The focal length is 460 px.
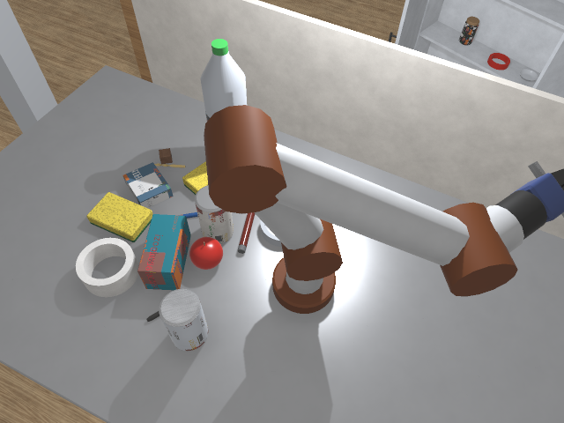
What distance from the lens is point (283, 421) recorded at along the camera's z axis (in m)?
0.767

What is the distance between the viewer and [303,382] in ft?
2.640

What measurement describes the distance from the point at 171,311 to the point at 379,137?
76.2 cm

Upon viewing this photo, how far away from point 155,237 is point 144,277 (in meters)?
0.077

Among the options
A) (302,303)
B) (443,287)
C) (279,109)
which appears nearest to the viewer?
(302,303)

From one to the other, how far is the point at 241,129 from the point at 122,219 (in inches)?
19.99

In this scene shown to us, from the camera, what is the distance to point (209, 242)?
0.900m

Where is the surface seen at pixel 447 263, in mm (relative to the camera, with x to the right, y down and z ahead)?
(230, 73, 627)

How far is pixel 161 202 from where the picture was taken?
1028mm

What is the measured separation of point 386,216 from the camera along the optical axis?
589 millimetres

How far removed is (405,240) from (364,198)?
0.271 feet

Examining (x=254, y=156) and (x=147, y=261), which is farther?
(x=147, y=261)

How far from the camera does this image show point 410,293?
90.7cm

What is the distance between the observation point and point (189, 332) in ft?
2.518

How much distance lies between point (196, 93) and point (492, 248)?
111.7 centimetres

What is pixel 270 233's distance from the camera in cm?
95.5

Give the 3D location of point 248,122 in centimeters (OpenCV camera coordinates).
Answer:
(-4.1, -11.0, 56.6)

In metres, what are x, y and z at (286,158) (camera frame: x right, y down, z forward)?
(0.006, -0.066, 0.570)

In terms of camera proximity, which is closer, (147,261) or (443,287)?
(147,261)

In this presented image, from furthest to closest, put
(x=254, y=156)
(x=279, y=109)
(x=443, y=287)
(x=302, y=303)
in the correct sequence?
(x=279, y=109), (x=443, y=287), (x=302, y=303), (x=254, y=156)

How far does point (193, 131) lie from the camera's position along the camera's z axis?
1157 mm

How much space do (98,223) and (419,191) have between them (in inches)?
27.92
